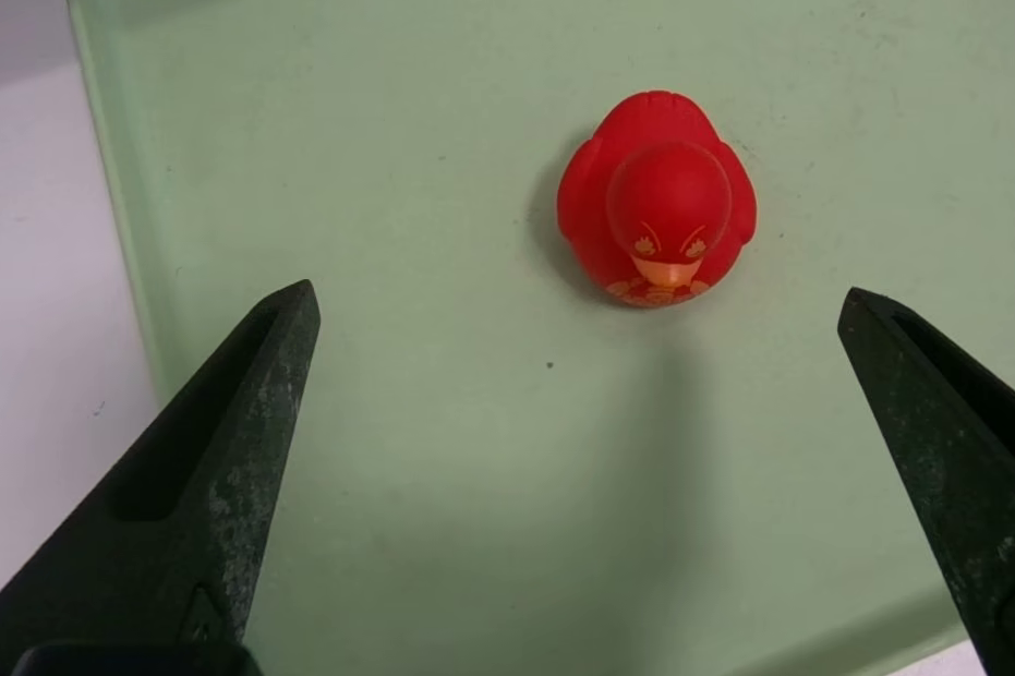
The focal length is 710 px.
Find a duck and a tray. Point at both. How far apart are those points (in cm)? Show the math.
Duck: pixel (656, 214), depth ≈ 14.0 cm
Tray: pixel (916, 94), depth ≈ 19.3 cm
Offset in the image plane ≈ 9.2 cm
Depth offset = 19.3 - 14.0 = 5.3 cm
Total distance = √(offset in the image plane² + depth offset²) = √(9.2² + 5.3²) = 10.6 cm
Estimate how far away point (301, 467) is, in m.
0.167
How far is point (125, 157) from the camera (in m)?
0.193
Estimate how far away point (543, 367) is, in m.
0.173
